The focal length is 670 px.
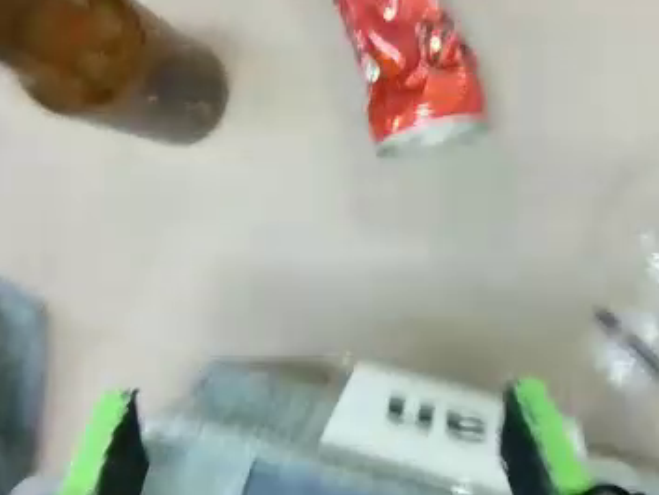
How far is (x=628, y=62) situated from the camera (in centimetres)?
29.4

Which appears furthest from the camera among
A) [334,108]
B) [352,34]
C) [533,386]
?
[334,108]

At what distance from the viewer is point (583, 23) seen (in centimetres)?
29.8

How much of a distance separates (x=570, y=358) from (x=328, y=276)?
0.402ft

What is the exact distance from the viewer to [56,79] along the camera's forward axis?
0.714 ft

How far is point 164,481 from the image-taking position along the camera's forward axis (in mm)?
314

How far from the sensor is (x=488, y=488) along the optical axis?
9.34 inches

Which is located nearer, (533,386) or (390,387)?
(533,386)

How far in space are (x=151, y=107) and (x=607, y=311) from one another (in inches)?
8.86

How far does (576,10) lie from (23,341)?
33.8cm

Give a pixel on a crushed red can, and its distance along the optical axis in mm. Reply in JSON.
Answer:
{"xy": [395, 17], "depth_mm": 271}

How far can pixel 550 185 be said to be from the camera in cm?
30.3

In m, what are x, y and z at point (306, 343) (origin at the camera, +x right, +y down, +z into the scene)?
(-0.011, 0.047, 0.324)

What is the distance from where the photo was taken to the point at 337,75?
0.320 meters

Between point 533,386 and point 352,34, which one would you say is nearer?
point 533,386

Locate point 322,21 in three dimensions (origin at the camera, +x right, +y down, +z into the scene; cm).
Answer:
(-0.3, -11.2, 32.1)

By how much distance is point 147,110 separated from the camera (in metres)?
0.262

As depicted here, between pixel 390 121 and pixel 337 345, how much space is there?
11.3 centimetres
